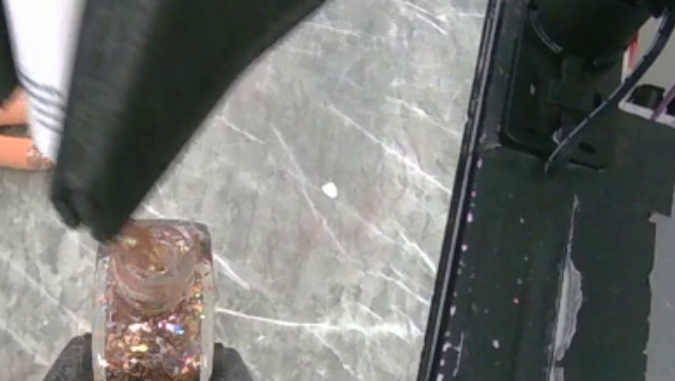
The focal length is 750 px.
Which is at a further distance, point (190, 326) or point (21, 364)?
point (21, 364)

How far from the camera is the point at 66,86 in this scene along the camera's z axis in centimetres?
7.1

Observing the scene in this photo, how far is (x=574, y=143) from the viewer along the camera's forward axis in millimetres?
486

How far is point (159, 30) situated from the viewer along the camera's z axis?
0.226 ft

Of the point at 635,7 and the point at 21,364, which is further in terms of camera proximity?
the point at 635,7

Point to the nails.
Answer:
[37,160]

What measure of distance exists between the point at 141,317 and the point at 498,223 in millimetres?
380

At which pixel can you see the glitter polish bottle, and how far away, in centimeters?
(152, 319), 11.9 centimeters

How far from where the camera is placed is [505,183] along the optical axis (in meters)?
0.490

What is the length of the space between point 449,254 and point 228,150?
0.146 m

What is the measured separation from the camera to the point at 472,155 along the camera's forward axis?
496mm

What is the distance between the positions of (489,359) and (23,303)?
0.861 feet

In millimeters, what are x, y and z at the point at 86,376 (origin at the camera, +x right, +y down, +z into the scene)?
(-41, 30, 116)

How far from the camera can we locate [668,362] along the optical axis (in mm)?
461

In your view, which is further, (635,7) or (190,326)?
(635,7)

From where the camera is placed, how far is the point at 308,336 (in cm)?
41.9

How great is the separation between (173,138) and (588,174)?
457 mm

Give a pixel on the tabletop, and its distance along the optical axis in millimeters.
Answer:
(331, 112), 488 millimeters

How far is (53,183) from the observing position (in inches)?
2.92

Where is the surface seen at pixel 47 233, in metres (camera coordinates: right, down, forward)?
(-0.164, 0.024, 0.407)
